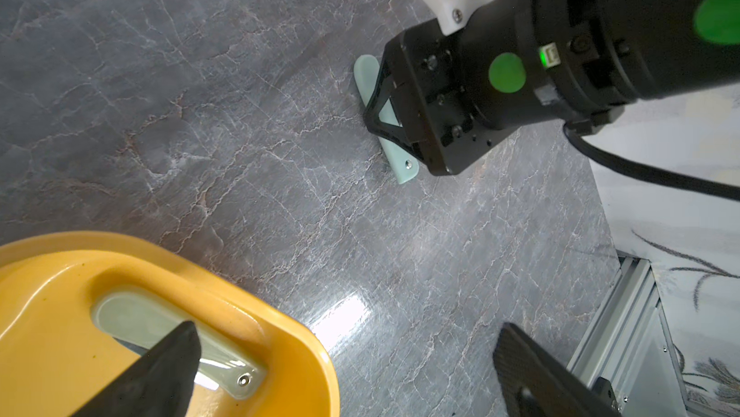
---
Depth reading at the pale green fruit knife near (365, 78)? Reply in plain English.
The camera's distance to the pale green fruit knife near (365, 78) comes out to 23.4 cm.
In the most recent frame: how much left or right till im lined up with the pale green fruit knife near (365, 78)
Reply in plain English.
The off-center distance of the pale green fruit knife near (365, 78) from the gripper centerline is 1.8 cm to the right.
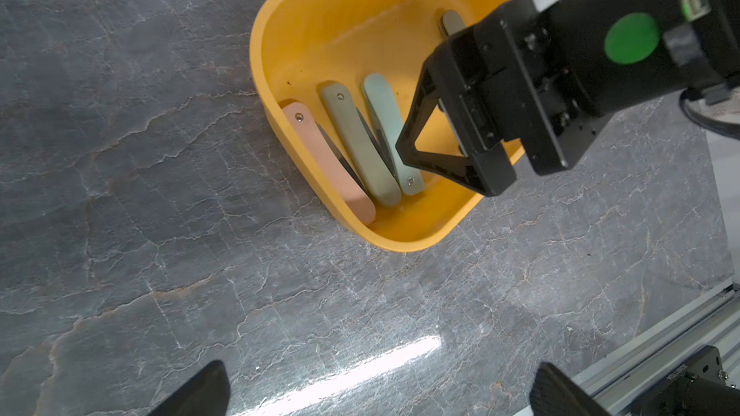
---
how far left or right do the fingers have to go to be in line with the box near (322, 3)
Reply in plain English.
The left-right offset of the box near (322, 3) with respect to the end effector is 3.4 cm to the left.
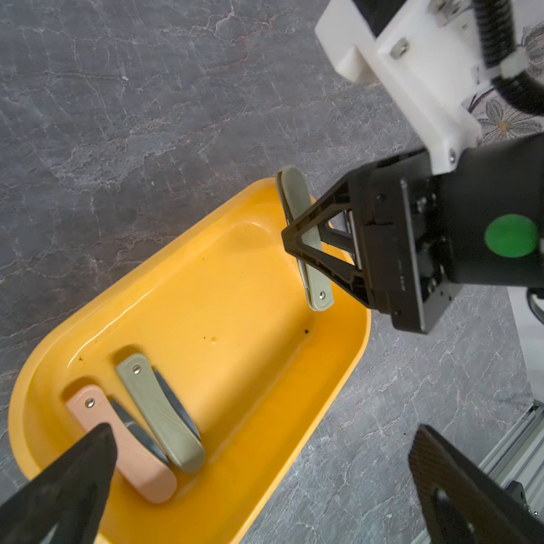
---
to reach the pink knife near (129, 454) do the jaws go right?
no
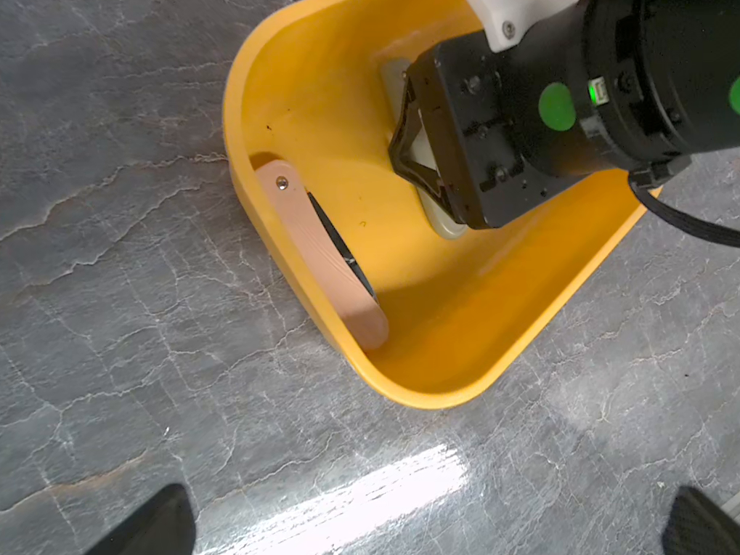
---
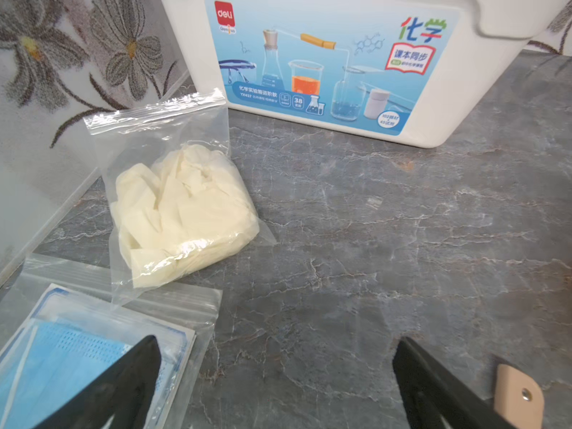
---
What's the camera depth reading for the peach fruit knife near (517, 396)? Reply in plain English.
The peach fruit knife near (517, 396) lies at roughly 14.4 cm from the camera.
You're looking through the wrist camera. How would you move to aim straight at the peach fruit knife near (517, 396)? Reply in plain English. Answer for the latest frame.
Aligning the claw with the peach fruit knife near (517, 396) in the gripper's own frame takes 14.6 cm to the right and 6.9 cm down.
